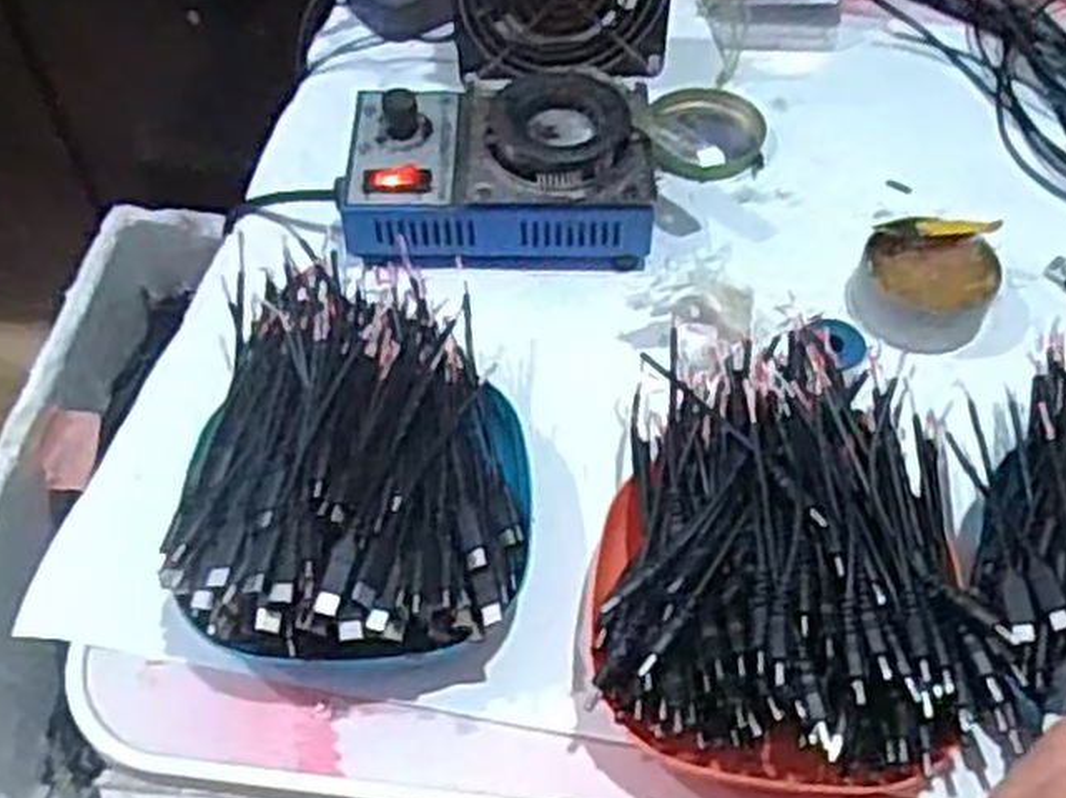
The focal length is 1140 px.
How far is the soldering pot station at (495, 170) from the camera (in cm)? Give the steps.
Endpoints: (336, 182), (655, 189)
True size ≈ 15.8 cm
Apparent size = sqrt((655 - 336)^2 + (189 - 182)^2) = 319 px
Depth = focal length * true size / apparent size = 1140 * 15.8 / 319 = 56.5 cm
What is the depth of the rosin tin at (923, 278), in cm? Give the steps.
Endpoints: (845, 285), (1001, 285)
True size ≈ 7.5 cm
Apparent size = 1001 - 845 = 156 px
Depth = focal length * true size / apparent size = 1140 * 7.5 / 156 = 54.8 cm
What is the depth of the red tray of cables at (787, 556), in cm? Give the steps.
Endpoints: (808, 326), (811, 784)
True size ≈ 17.4 cm
Apparent size = sqrt((811 - 808)^2 + (784 - 326)^2) = 458 px
Depth = focal length * true size / apparent size = 1140 * 17.4 / 458 = 43.3 cm
